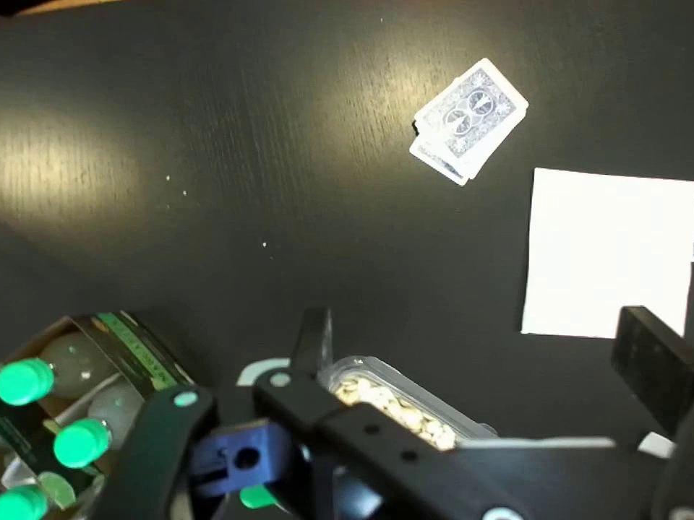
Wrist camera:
- I'm trying to figure out if the square white paper napkin at pixel column 609, row 253 or the spot at column 394, row 470 is closer to the camera. Which?
- The spot at column 394, row 470
- I'm trying to figure out if the spot at column 566, row 373 or the spot at column 11, row 386 is closer to the camera. Which?
- The spot at column 11, row 386
- Give me the depth of the spot at column 278, row 162. (Unit: cm)
- About 50.9 cm
- what is distance of the spot at column 8, row 239 to the camera
(Unit: cm)
- About 50.6 cm
- What's the distance from my viewpoint to the spot at column 669, row 169? (Unit: cm)
- About 50.7 cm
